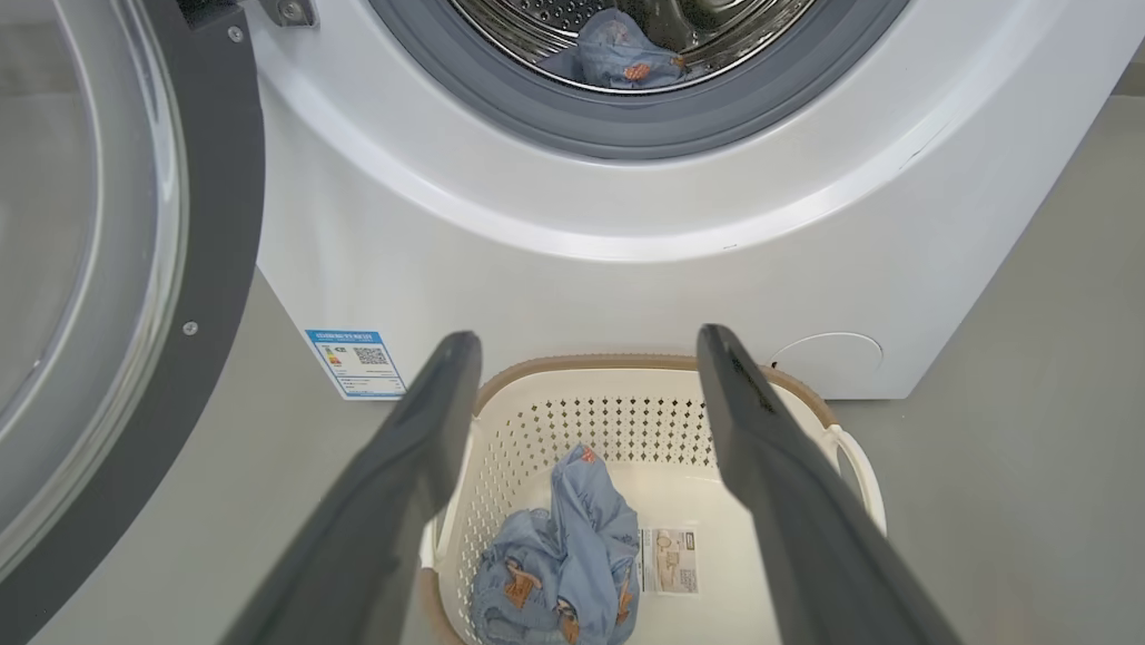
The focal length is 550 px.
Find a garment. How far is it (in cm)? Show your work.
Location: (561, 573)
Opposite edges: (482, 552), (638, 552)
Span in the image = 638 - 482 = 156 px
Real span ≈ 11.3 cm
Depth = focal length · real span / span in the image = 550 · 11.3 / 156 = 39.8 cm
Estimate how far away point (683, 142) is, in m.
0.366
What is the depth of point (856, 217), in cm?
38.4
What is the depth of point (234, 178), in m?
0.269
